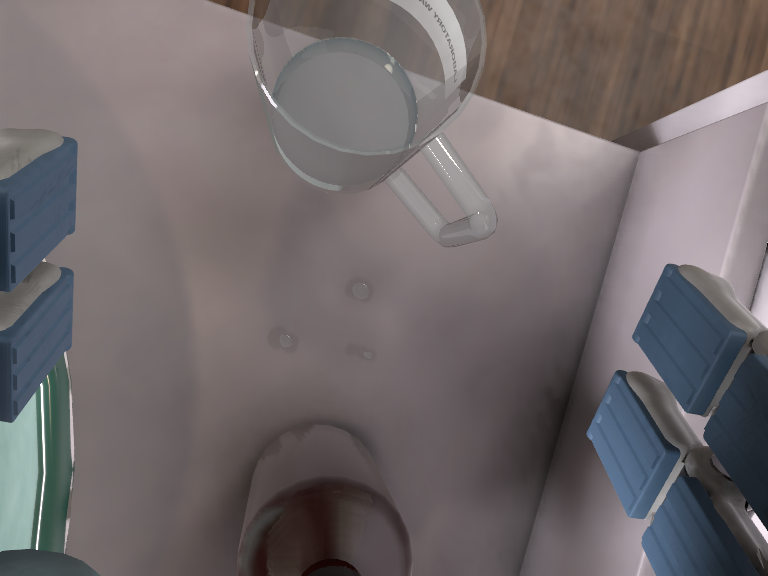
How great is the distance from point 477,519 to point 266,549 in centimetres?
17.8

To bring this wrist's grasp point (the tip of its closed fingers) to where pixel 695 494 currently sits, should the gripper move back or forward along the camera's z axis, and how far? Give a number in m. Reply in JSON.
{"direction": "back", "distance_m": 0.024}

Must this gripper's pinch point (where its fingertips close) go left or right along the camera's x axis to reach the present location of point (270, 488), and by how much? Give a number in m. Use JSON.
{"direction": "left", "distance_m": 0.044}

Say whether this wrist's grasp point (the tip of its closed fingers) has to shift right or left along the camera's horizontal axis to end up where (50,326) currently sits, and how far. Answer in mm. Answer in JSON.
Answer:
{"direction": "left", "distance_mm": 61}

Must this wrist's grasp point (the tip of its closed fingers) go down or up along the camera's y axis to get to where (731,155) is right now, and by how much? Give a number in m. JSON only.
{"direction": "up", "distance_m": 0.065}

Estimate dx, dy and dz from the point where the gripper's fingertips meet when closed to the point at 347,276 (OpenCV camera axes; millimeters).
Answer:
(-17, -10, 246)

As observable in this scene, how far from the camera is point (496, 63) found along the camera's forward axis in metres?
1.28

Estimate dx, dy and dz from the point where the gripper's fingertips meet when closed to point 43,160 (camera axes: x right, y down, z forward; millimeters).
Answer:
(-54, -25, -31)

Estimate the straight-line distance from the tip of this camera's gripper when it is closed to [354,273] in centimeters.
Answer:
24.7

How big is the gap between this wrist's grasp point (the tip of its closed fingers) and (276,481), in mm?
172

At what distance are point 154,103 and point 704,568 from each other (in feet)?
1.16

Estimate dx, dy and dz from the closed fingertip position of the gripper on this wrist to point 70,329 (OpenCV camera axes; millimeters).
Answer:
(-62, 6, -2)

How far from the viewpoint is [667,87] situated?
1.33 meters

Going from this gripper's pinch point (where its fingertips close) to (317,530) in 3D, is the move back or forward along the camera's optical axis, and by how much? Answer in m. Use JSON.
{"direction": "forward", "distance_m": 0.111}

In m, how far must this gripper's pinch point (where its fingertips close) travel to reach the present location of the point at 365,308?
0.25

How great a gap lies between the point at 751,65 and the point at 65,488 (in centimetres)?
148.4

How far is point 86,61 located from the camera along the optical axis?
0.38 metres

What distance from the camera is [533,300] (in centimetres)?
41.0

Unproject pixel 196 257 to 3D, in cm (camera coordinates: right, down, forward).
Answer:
(-10.4, -1.7, 38.3)

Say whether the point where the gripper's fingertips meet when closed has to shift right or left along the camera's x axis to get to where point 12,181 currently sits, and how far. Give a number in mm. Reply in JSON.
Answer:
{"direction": "left", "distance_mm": 54}
